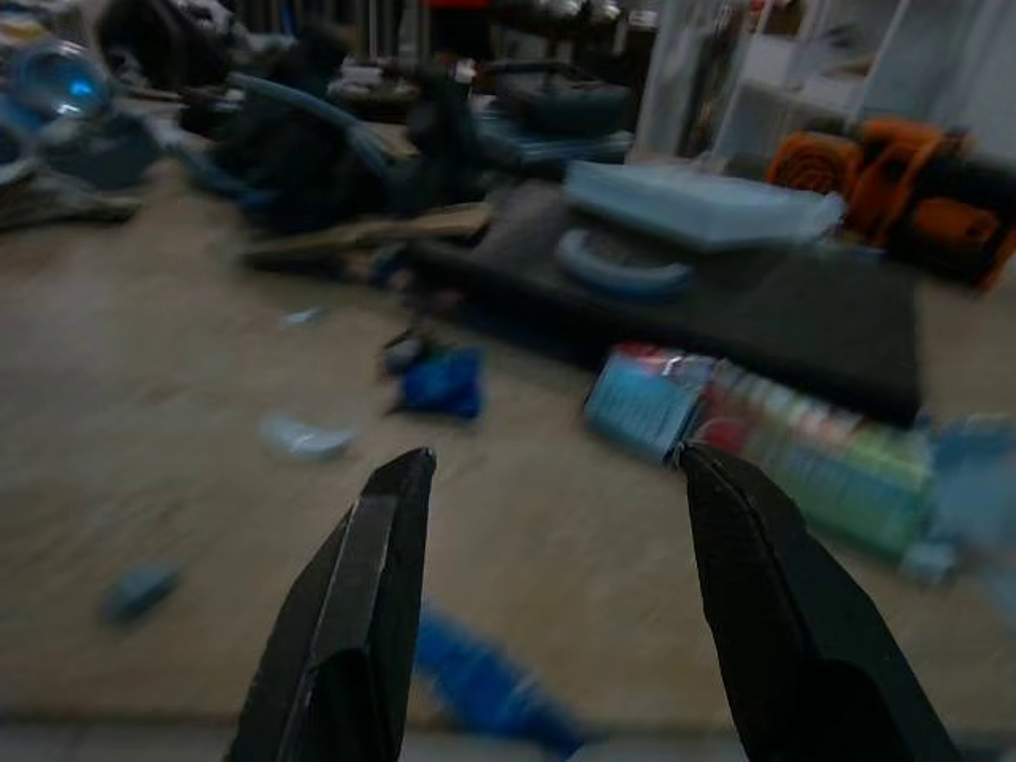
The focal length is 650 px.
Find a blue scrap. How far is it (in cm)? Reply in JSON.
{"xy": [475, 675], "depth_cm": 19.8}
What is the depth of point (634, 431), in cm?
30.7
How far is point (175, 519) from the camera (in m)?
0.24
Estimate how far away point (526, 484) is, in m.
0.28
